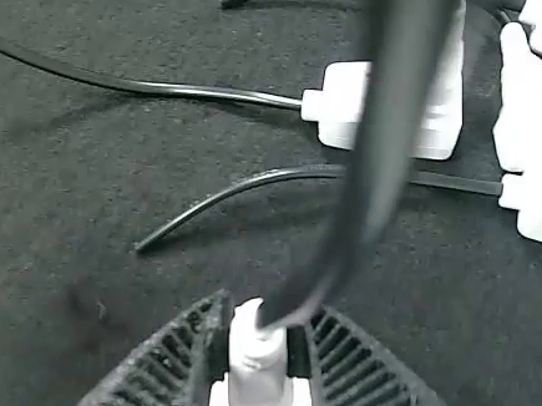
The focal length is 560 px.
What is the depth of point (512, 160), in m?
0.20
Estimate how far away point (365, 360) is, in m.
0.10
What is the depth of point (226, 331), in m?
0.12
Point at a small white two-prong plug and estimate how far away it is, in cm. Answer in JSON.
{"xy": [258, 381], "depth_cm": 11.9}
